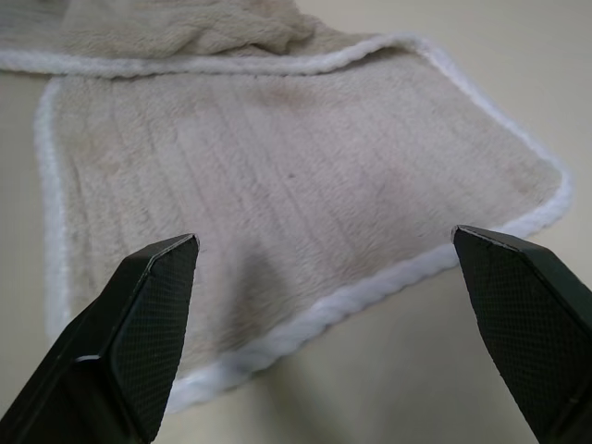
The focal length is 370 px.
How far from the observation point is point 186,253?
9.2 centimetres

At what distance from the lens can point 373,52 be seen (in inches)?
8.39

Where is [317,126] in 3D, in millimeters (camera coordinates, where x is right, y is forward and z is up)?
(12, 172, 45)

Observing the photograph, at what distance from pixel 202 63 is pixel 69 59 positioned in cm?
7.1

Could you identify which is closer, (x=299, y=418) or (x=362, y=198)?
(x=299, y=418)

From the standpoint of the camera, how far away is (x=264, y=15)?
21.3 centimetres

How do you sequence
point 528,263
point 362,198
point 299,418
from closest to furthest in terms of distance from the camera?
point 528,263 < point 299,418 < point 362,198

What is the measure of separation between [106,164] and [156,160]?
2.1 cm

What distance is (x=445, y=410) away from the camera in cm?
10.3

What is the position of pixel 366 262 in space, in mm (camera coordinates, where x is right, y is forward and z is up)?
(27, 132, -15)

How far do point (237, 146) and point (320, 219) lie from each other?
52mm

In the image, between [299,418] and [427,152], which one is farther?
[427,152]

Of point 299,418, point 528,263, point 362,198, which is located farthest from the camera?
point 362,198

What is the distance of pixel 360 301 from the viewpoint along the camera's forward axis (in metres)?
0.124

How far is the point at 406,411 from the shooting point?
10.6 centimetres

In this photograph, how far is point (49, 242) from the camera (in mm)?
130

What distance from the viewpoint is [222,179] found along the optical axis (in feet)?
0.493

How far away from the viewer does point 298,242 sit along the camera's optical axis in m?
0.135

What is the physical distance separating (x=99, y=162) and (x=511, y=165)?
0.181m

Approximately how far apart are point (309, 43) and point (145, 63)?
0.300 ft

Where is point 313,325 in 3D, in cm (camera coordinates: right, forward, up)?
(0.7, 12.0, -3.4)

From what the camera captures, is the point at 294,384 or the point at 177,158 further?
the point at 177,158
